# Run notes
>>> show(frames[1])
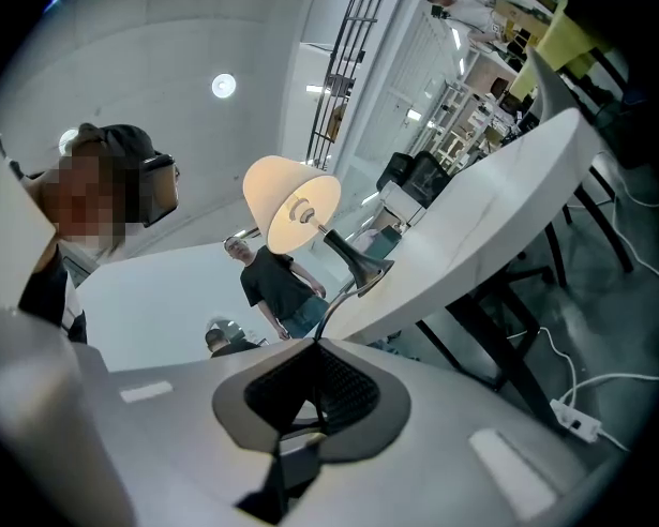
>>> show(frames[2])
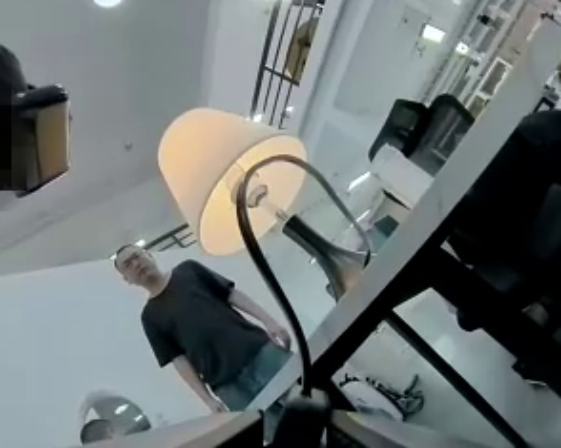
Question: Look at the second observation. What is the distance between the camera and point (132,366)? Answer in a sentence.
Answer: In camera coordinates, point (132,366) has a depth of 1.86 m.

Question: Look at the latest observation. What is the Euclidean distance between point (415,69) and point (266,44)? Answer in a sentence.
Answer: distance from point (415,69) to point (266,44) is roughly 2.08 m

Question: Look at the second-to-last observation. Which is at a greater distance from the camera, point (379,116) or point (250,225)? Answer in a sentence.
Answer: Between point (379,116) and point (250,225), the object deeper in the scene is point (250,225).

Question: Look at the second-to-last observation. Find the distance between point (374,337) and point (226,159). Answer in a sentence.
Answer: The distance of point (374,337) from point (226,159) is about 5.34 m.

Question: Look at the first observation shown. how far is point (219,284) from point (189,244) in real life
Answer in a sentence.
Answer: The direct distance between point (189,244) and point (219,284) works out to 4.26 m.

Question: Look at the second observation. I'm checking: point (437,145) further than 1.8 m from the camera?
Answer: no

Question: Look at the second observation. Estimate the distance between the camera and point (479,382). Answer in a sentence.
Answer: From the look of it, point (479,382) is 1.06 m from the camera.

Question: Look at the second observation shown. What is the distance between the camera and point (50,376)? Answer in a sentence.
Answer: The z-distance from the camera to point (50,376) is 1.57 m.

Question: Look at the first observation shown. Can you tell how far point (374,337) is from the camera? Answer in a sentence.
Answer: The depth of point (374,337) is 0.12 m.

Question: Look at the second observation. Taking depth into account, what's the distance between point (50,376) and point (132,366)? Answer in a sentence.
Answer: The distance separating point (50,376) and point (132,366) is roughly 0.61 m.

